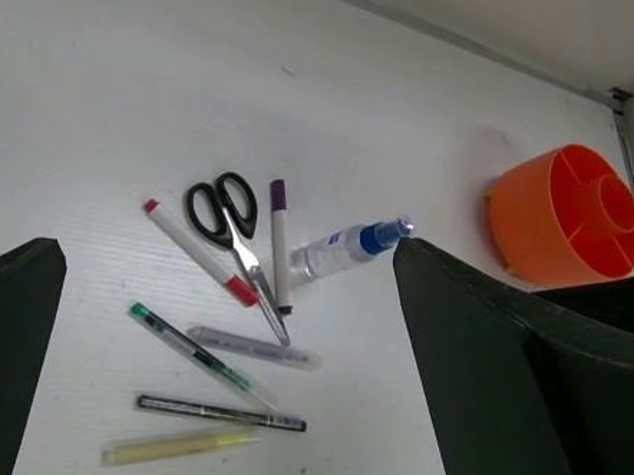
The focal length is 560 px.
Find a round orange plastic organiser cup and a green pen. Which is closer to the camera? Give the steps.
Round orange plastic organiser cup: at (562, 214), depth ≈ 58.2 cm
Green pen: at (167, 333), depth ≈ 42.8 cm
Depths: 42.8 < 58.2
Answer: green pen
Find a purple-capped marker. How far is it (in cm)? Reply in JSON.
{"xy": [278, 190], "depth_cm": 51.9}
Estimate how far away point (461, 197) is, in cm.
63.7
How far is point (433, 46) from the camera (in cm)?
70.2
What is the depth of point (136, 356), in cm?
41.9
